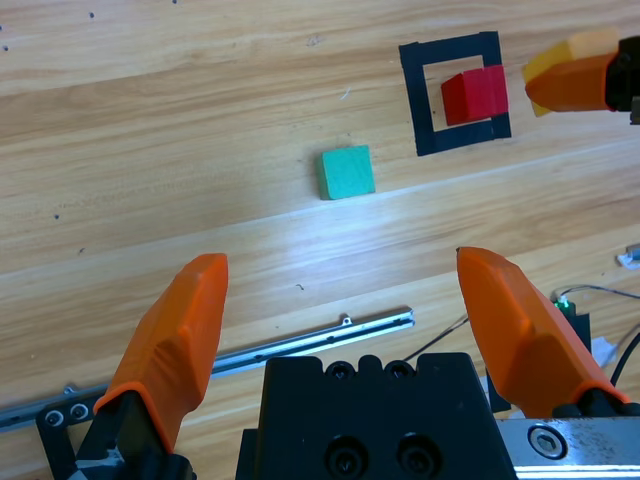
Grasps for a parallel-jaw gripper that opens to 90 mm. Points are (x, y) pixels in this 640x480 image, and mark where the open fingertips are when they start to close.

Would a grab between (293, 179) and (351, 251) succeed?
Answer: No

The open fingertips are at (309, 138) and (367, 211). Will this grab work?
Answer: Yes

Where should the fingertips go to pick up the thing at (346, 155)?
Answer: [[306, 181], [373, 169]]

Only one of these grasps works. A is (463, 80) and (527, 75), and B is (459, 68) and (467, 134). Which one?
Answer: B

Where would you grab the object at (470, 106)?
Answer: [[457, 70], [471, 132]]

